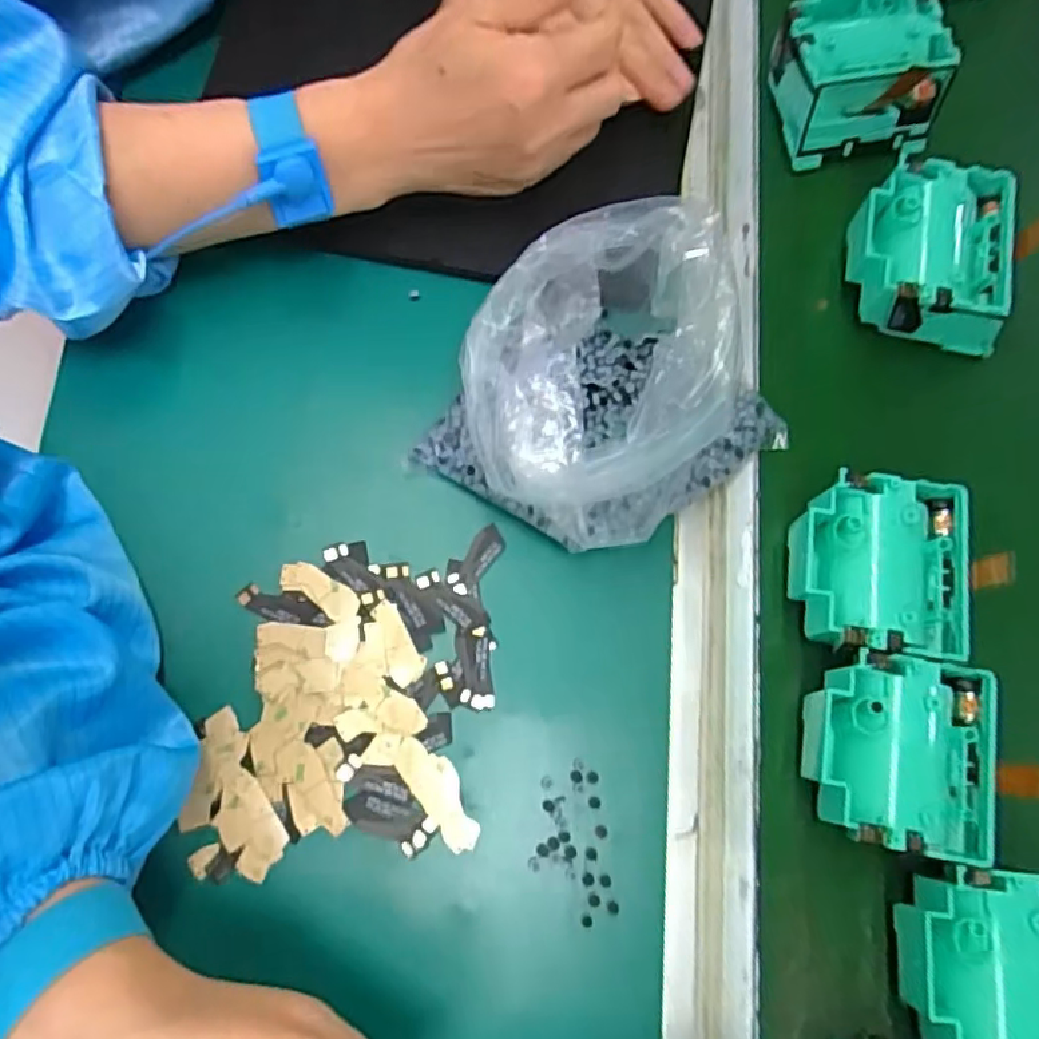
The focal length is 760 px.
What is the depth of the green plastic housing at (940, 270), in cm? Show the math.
Opposite edges: (932, 158), (932, 348)
Real size ≈ 9.4 cm
Size in pixels = 348 − 158 = 190 px
Depth = focal length × real size ÷ size in pixels = 760 × 9.4 ÷ 190 = 37.6 cm
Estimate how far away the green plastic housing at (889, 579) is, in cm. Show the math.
Opposite edges: (879, 473), (879, 650)
Real size ≈ 7.7 cm
Size in pixels = 650 − 473 = 177 px
Depth = focal length × real size ÷ size in pixels = 760 × 7.7 ÷ 177 = 33.1 cm
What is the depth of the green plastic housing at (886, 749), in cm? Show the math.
Opposite edges: (898, 656), (900, 853)
Real size ≈ 8.1 cm
Size in pixels = √((900 − 898)² + (853 − 656)²) = 197 px
Depth = focal length × real size ÷ size in pixels = 760 × 8.1 ÷ 197 = 31.2 cm
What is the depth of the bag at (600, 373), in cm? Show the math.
Opposite edges: (416, 448), (786, 445)
Real size ≈ 14.9 cm
Size in pixels = √((786 − 416)² + (448 − 445)²) = 370 px
Depth = focal length × real size ÷ size in pixels = 760 × 14.9 ÷ 370 = 30.6 cm
